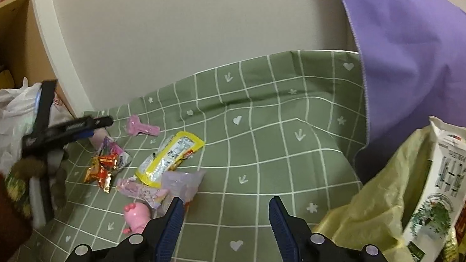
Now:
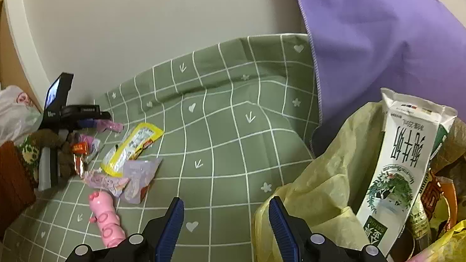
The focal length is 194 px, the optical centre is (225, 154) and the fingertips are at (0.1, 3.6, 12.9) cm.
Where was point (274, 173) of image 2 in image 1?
[321, 193]
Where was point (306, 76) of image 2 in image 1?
[354, 95]
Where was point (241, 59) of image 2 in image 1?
[290, 73]
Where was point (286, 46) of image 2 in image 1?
[337, 63]
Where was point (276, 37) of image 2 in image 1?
[328, 53]
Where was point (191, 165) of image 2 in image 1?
[235, 181]
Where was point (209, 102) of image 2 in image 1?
[256, 115]
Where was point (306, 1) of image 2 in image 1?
[356, 17]
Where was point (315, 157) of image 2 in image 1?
[360, 179]
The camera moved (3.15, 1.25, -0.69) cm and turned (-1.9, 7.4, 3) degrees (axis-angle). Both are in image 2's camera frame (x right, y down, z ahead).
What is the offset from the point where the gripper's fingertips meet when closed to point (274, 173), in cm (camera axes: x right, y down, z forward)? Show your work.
Match in image 1: (321, 193)
Lens distortion: too large to triangulate
Estimated depth ≈ 25.0 cm
Right of the camera ≈ 6.5 cm
Down from the camera ≈ 2.4 cm
From the fingertips = (right, down, depth) - fingertips = (6.5, 2.4, 25.0) - (0.1, 3.6, 12.9) = (6.4, -1.2, 12.1) cm
Between the fingers? no
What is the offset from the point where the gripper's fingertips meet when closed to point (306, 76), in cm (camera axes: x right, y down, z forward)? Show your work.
Match in image 1: (354, 95)
Lens distortion: too large to triangulate
Estimated depth ≈ 25.9 cm
Right of the camera ≈ 12.2 cm
Down from the camera ≈ -12.0 cm
From the fingertips = (right, down, depth) - fingertips = (12.2, -12.0, 25.9) - (0.1, 3.6, 12.9) = (12.1, -15.6, 13.0) cm
Between the fingers? no
